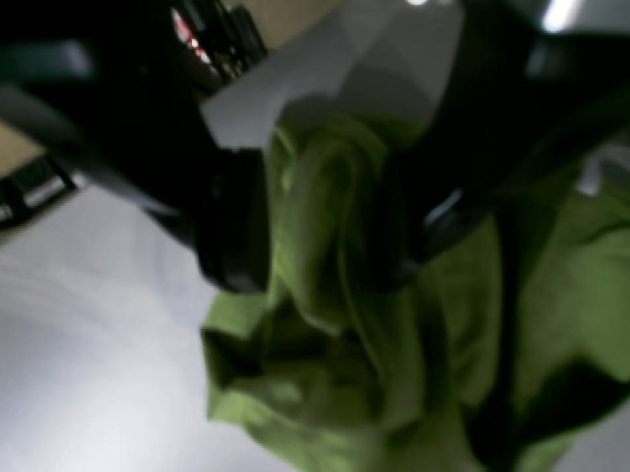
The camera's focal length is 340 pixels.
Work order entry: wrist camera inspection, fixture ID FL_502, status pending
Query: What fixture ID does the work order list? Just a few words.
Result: FL_502
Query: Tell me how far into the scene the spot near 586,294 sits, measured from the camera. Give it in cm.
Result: Approximately 16.4 centimetres.
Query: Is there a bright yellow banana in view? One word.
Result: No
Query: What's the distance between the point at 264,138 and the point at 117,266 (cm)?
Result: Approximately 10.4 centimetres.
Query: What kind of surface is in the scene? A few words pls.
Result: smooth pale grey surface
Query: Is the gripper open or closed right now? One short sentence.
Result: The gripper is partly open, with a gap between its fingers.
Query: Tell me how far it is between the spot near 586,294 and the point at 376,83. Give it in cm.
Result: Approximately 14.3 centimetres.
